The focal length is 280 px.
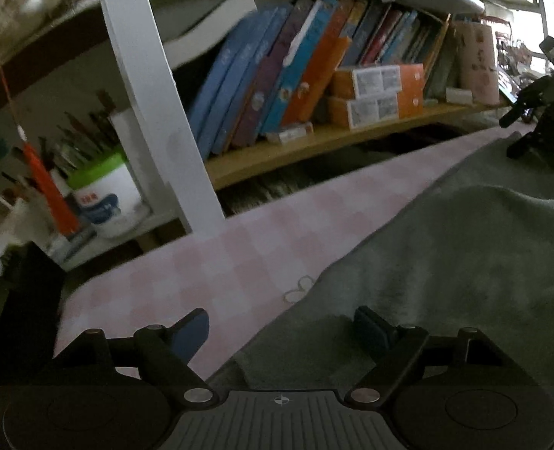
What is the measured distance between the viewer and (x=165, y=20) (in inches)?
15.33

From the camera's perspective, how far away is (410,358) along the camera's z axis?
70 mm

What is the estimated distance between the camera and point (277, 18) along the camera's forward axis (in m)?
0.306

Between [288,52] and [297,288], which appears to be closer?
[297,288]

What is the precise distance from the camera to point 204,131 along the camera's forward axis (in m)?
0.345

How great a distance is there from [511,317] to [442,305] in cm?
5.2

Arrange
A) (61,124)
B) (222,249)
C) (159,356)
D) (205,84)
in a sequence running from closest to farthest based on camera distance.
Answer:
1. (159,356)
2. (222,249)
3. (205,84)
4. (61,124)

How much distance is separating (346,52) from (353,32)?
3.8 cm

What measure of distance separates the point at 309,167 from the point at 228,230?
0.171 metres

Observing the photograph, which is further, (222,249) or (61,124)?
(61,124)

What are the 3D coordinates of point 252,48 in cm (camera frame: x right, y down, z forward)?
(-3.3, -23.0, 31.8)

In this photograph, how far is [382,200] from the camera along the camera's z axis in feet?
0.906

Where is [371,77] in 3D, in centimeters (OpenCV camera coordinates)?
(12.1, -19.5, 32.1)

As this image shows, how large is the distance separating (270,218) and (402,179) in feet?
0.515

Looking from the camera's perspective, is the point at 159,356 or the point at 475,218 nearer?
the point at 159,356

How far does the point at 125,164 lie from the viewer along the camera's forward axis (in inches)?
12.40

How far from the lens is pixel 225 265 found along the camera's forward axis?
246 mm

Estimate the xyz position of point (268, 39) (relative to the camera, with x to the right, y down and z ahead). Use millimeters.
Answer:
(-13, -245, 317)

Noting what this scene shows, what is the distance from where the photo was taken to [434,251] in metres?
0.189

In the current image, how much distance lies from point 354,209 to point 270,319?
142 mm

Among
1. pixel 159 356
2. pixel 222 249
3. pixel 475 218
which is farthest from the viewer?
pixel 222 249

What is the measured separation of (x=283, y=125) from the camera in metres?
0.371

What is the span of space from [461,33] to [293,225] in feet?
1.628
